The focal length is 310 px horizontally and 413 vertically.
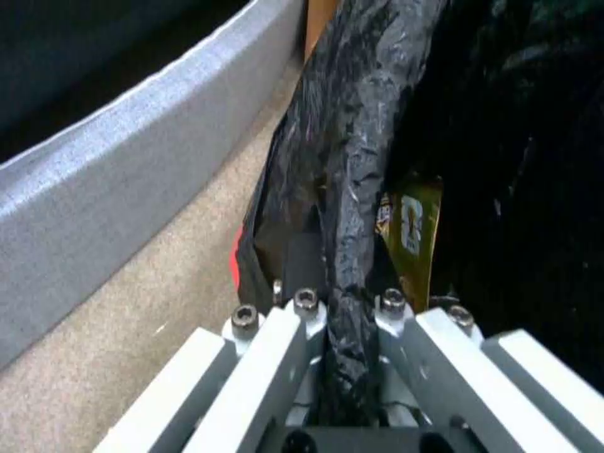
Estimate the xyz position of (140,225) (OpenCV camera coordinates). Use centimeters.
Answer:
(-24.7, -0.1, 46.9)

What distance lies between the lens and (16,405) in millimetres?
382

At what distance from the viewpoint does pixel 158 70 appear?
1.366ft

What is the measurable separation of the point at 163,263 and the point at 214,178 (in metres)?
0.154

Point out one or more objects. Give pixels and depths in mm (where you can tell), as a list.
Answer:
- black liner bag [346,208]
- gold-and-dark wrapper [409,238]: 212 mm

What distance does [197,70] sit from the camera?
17.57 inches

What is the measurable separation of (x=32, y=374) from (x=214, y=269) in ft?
0.825

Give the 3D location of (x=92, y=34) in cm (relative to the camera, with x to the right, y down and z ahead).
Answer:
(-23.3, -16.0, 33.9)

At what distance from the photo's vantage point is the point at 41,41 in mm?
303

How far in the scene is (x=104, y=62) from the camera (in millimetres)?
359

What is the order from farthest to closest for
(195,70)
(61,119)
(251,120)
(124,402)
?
(251,120) > (195,70) > (124,402) > (61,119)

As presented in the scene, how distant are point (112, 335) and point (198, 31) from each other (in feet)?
1.154

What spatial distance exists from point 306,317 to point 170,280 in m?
0.443

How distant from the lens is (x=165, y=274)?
19.16 inches

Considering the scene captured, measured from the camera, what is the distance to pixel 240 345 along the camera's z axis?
3.49 inches

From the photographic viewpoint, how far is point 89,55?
343mm

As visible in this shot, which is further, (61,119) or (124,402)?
(124,402)

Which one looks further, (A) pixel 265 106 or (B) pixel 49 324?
(A) pixel 265 106
